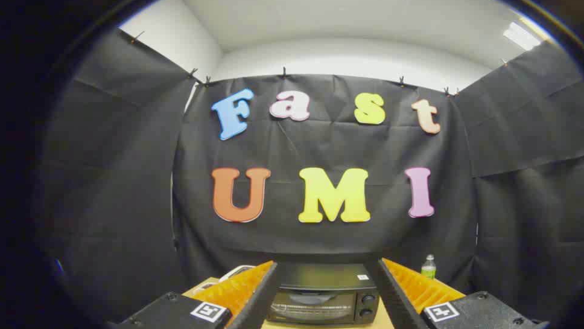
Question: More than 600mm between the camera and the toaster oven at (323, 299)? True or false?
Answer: False.

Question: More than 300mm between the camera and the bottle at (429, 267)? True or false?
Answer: True.

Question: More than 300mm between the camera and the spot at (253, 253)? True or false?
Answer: True.

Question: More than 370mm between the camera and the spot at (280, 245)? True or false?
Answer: True.

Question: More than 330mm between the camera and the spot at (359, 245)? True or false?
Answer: True.

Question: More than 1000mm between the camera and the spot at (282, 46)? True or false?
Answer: True.

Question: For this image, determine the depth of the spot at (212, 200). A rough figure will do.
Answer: 923mm.

